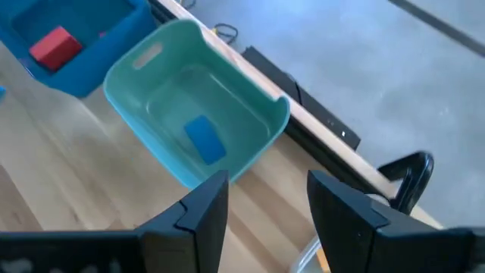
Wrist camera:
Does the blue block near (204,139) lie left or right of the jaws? Left, as far as I can tell.
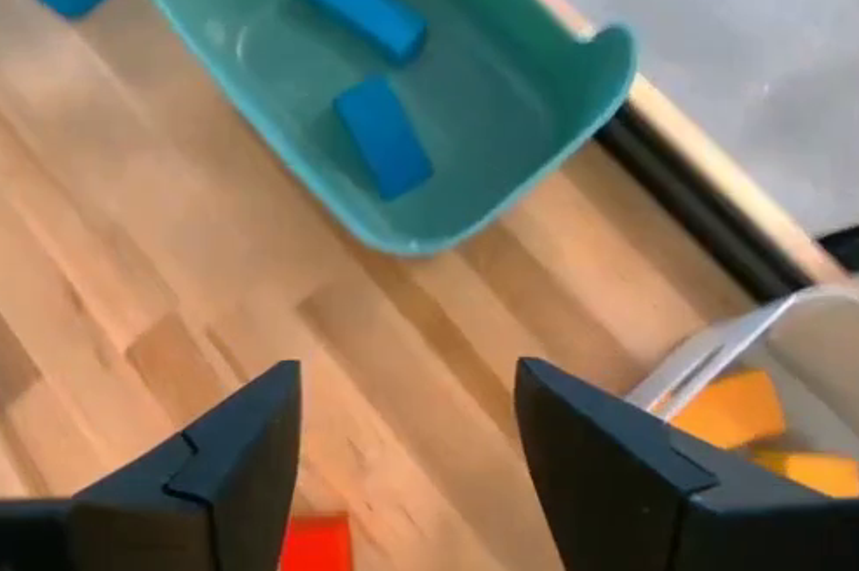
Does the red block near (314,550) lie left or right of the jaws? Left, as far as I can tell.
